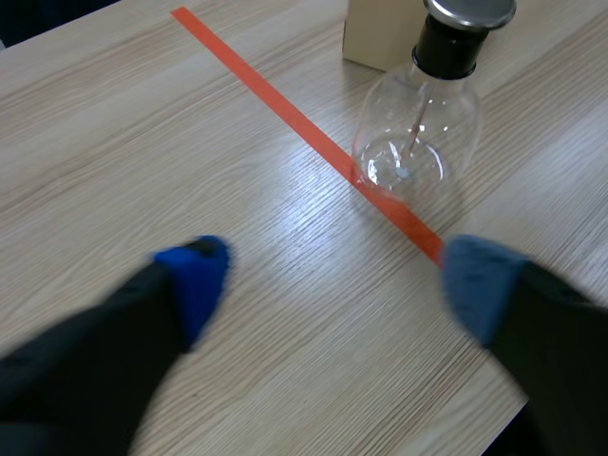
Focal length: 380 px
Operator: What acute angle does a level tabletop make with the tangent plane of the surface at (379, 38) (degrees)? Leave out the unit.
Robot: 80
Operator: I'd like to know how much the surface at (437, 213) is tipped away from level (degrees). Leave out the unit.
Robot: 0
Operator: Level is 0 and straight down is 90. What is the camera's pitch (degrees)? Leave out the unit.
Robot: 63
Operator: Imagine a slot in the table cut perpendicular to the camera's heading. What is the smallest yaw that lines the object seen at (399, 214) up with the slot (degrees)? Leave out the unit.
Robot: 51
